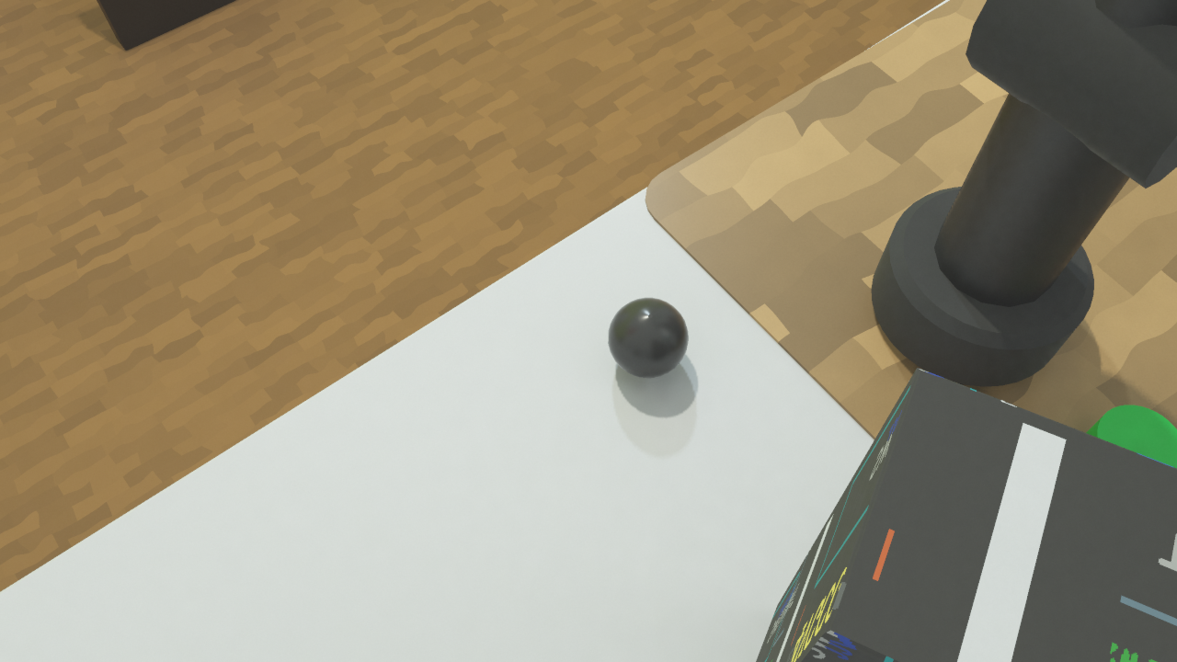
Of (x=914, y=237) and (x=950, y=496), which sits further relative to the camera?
(x=914, y=237)

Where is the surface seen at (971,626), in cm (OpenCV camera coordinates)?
(6.3, 4.9, 16.0)

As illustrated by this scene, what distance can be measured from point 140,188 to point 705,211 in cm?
117.9

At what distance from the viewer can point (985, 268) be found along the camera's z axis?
1.093ft

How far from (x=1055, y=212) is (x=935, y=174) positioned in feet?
0.412

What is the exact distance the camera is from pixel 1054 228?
1.007 feet

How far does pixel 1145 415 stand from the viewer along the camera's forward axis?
0.339 m

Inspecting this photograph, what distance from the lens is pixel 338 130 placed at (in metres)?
1.425

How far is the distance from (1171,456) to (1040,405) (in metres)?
0.046

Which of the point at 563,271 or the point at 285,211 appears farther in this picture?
the point at 285,211

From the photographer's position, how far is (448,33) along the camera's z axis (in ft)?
5.026

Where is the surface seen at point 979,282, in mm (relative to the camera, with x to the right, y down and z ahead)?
(136, -17, 339)

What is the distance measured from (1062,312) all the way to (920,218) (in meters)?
0.060

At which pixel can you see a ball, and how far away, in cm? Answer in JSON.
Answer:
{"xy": [647, 337], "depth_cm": 34.8}

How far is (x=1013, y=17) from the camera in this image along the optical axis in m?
0.262

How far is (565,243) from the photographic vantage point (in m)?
0.404

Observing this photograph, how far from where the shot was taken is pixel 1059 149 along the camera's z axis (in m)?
0.282

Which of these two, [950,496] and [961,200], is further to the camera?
[961,200]
